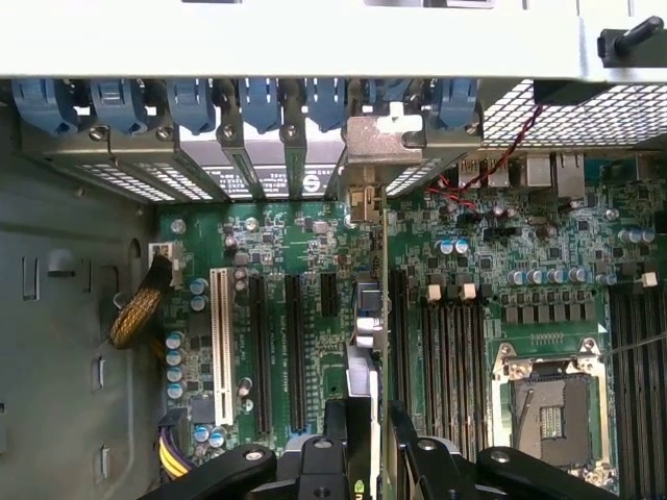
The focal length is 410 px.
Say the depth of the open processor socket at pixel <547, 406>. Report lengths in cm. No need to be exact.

25 cm

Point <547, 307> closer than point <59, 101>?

no

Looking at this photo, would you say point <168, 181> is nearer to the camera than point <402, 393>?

yes

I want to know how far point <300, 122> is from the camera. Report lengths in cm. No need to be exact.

13 cm

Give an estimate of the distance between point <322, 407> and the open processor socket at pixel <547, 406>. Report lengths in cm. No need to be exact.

14 cm

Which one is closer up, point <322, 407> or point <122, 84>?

point <122, 84>

